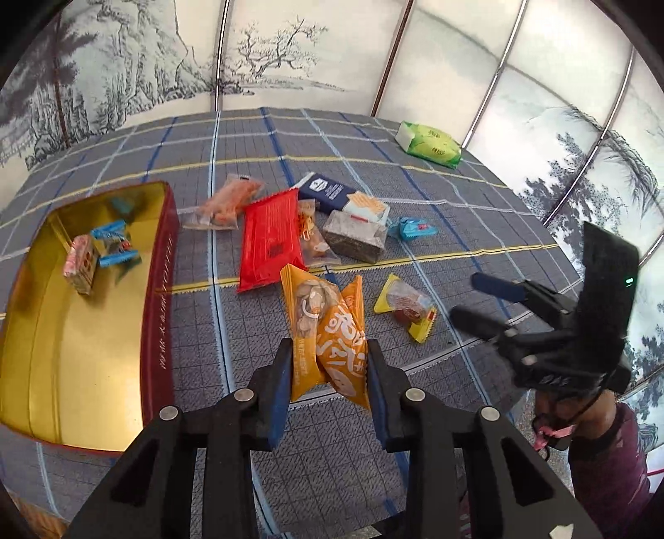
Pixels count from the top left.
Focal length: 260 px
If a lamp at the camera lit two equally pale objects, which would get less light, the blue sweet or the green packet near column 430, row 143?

The green packet

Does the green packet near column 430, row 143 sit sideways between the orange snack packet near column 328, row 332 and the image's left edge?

No

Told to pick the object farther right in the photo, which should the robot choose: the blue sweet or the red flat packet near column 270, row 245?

The blue sweet

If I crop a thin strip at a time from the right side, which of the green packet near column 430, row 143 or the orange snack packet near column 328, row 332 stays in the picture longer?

The orange snack packet

